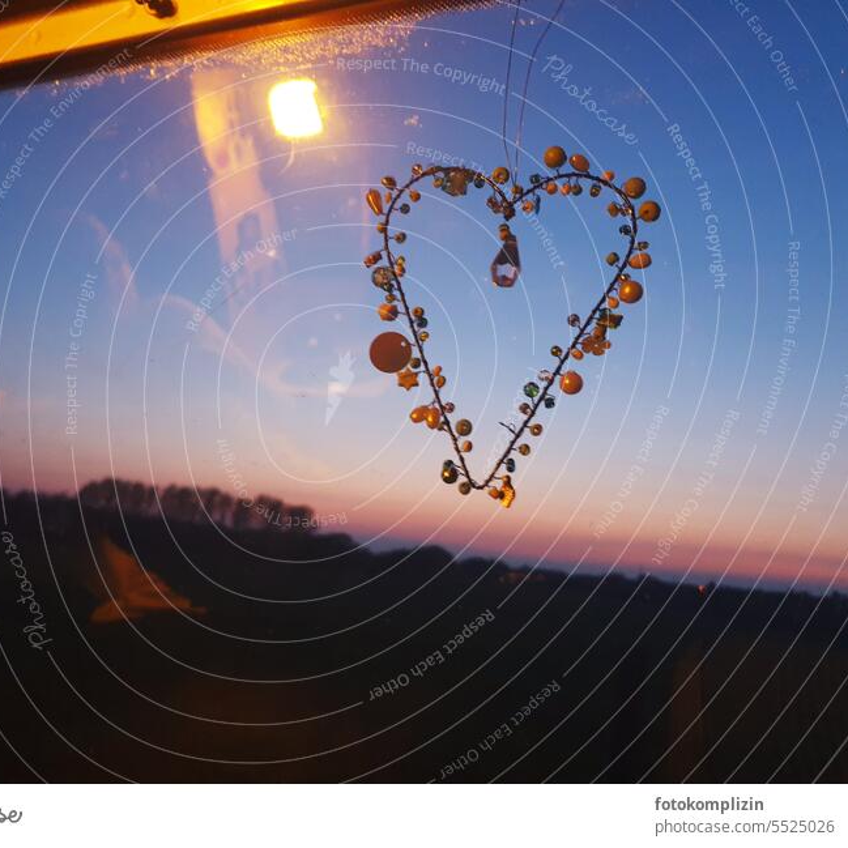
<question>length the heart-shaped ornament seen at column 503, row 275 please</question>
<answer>Around 14.5cm long.</answer>
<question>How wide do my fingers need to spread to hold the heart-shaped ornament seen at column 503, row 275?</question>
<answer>Looks like 10.3cm.</answer>
